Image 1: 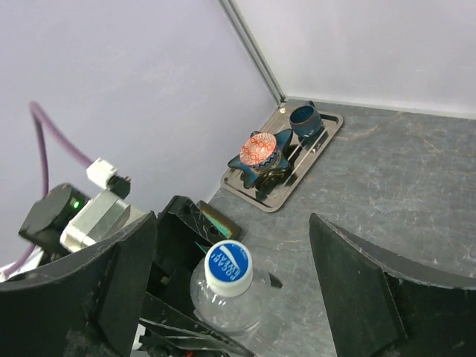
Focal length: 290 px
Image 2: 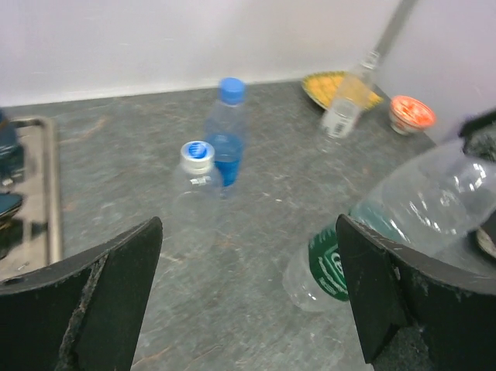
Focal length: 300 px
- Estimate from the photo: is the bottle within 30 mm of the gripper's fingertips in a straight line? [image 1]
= No
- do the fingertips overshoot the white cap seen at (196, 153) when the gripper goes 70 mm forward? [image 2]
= No
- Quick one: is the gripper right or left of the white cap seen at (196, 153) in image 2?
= right
